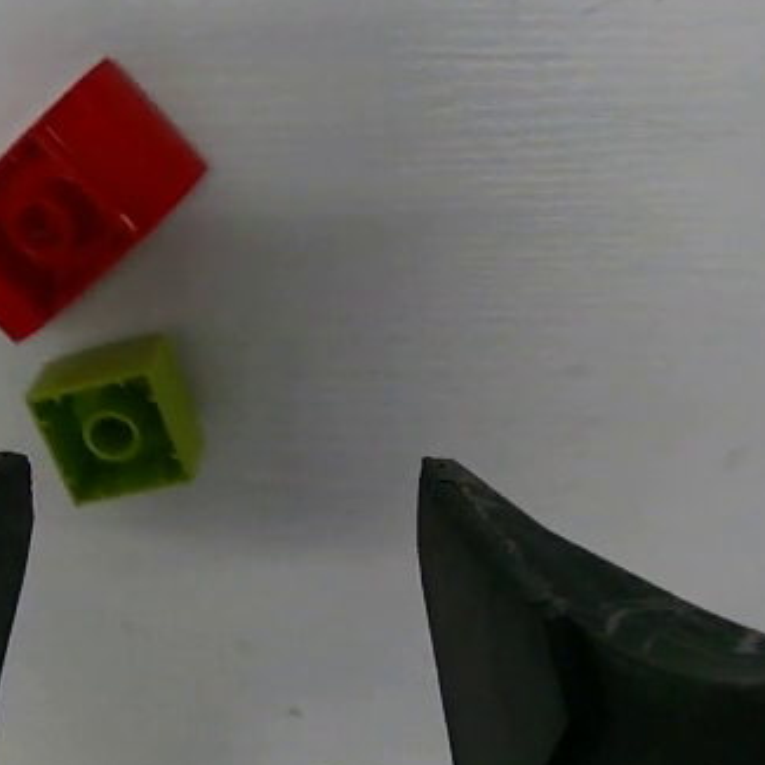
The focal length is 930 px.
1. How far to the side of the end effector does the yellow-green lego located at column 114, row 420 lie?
Maybe 29 mm to the left.
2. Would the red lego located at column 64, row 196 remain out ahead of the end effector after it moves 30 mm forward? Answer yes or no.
yes
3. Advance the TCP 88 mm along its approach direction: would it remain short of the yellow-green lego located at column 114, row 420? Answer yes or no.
no
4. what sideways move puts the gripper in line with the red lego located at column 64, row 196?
Should be 34 mm to the left.
